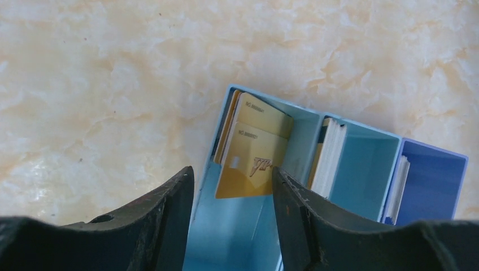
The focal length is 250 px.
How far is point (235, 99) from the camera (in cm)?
16.2
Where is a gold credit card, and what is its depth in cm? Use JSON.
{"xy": [255, 149], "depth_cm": 18.1}
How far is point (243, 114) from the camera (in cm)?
16.3
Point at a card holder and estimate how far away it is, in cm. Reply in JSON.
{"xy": [438, 166], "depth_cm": 23.5}
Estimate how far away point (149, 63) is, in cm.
22.7
